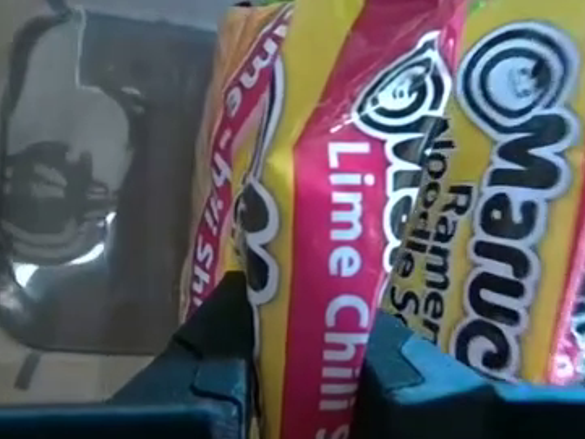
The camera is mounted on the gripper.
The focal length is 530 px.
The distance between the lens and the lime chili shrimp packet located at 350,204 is 67 millimeters.
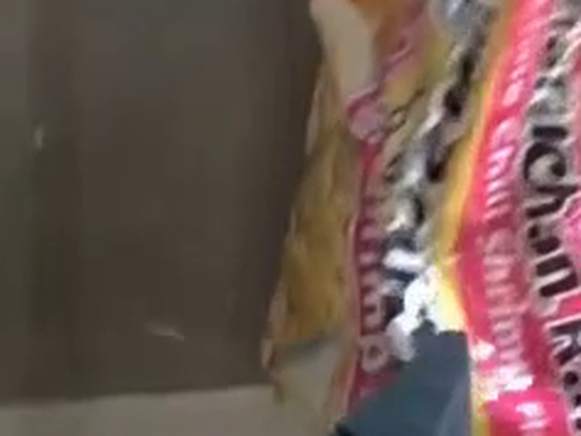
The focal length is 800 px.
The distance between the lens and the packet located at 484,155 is 115 millimeters.
